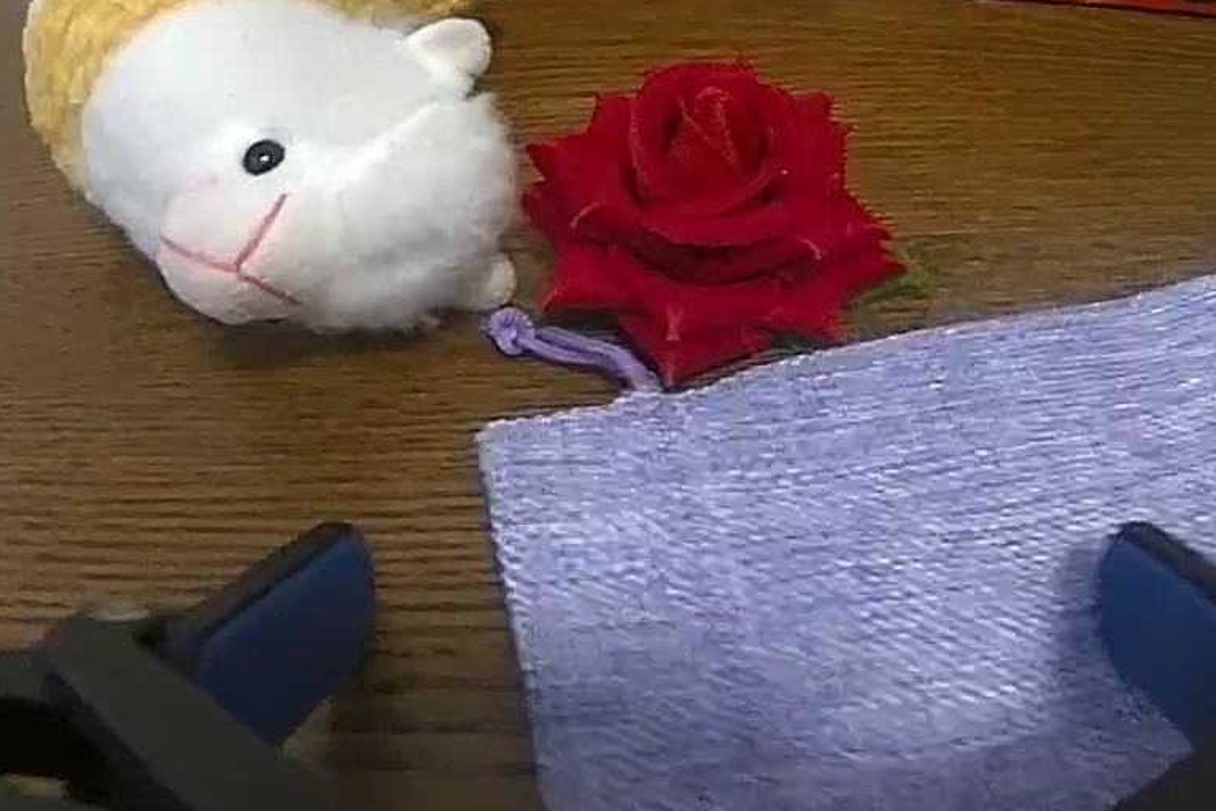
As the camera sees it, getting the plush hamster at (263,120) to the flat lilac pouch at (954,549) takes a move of 101 mm to the right, 60 mm down and 13 mm back.
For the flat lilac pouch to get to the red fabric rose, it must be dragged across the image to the left.
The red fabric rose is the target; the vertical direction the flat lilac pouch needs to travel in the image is up.
